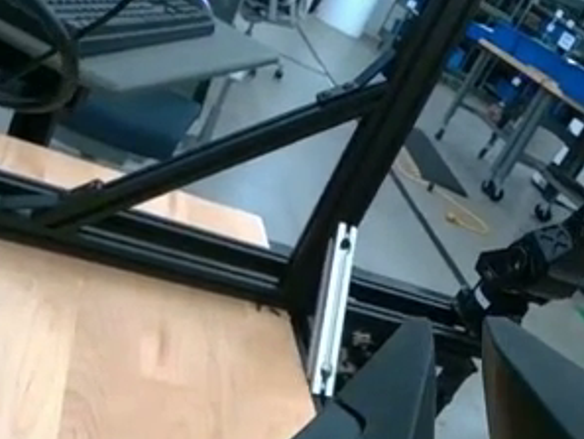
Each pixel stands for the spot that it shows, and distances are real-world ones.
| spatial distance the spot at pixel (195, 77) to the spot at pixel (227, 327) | 46.3 cm. |
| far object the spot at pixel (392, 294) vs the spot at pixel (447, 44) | The spot at pixel (392, 294). |
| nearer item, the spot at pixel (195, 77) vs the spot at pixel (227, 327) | The spot at pixel (227, 327). |
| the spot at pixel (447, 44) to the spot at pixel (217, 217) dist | 33.0 cm. |
